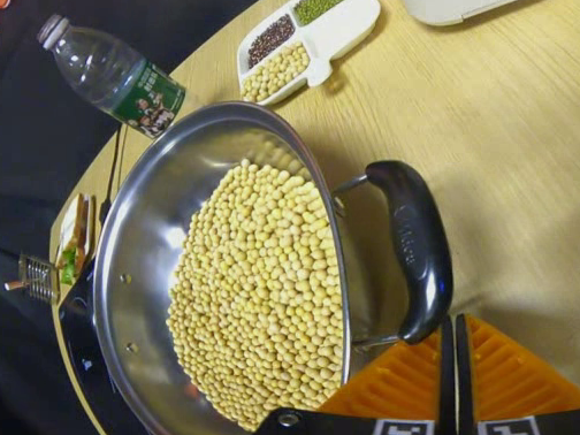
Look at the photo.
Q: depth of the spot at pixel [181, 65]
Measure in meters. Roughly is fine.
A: 0.55 m
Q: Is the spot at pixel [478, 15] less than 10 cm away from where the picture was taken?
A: nope
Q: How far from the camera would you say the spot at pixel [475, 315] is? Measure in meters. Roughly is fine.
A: 0.15 m
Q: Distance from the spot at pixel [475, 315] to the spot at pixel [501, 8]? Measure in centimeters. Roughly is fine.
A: 23 cm
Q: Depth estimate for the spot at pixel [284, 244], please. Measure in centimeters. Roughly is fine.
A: 23 cm
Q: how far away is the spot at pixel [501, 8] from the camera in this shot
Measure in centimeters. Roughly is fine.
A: 19 cm
